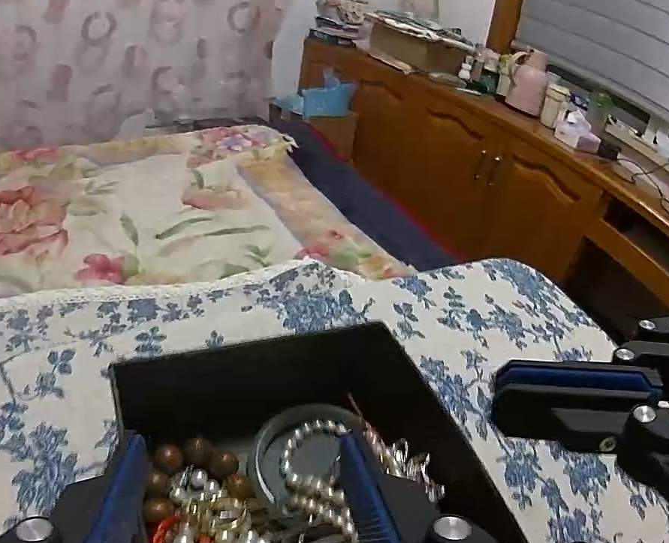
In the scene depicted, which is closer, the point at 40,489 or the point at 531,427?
the point at 531,427

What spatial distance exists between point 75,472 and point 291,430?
0.354ft

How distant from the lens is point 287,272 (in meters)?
0.735

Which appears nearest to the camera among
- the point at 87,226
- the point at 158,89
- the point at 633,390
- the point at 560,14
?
the point at 633,390

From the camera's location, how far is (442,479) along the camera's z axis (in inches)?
7.21

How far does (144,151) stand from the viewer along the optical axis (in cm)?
113.1

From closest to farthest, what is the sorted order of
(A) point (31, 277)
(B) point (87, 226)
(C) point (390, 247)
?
(A) point (31, 277) < (B) point (87, 226) < (C) point (390, 247)

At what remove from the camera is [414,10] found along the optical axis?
6.068 feet

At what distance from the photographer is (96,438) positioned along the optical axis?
7.46 inches

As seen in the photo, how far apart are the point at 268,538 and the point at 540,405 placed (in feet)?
0.357

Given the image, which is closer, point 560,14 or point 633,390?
point 633,390

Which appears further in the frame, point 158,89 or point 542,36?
point 158,89

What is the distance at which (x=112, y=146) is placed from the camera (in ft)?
3.668

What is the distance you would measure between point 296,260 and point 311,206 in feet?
0.787

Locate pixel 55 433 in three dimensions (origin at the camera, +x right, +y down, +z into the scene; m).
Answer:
(-0.133, 0.077, 0.185)

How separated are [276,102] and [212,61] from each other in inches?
13.43

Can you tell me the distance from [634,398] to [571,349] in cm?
26.1

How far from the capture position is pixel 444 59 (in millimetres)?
1624

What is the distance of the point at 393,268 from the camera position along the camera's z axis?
88.8cm

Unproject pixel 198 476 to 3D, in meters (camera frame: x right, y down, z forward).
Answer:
(-0.057, 0.089, 0.180)

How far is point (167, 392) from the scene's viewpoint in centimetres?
17.8

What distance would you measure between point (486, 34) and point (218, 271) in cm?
167.0

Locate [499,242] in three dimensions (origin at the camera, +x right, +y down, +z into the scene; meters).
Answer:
(0.552, -0.104, 1.470)
